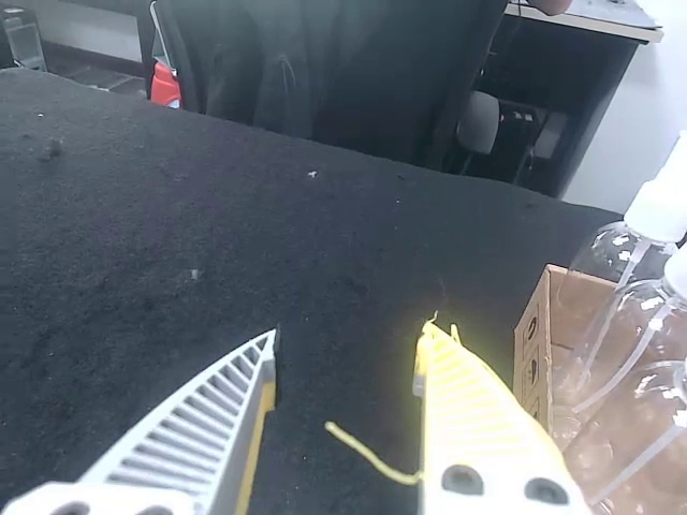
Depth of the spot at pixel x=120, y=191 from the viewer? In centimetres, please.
37.8

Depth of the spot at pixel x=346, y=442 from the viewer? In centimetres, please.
23.5

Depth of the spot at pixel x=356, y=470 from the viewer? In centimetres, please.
22.6

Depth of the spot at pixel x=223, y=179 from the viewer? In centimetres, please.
40.6

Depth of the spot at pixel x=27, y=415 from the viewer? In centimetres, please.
22.9

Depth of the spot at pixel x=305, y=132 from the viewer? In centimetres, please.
62.2

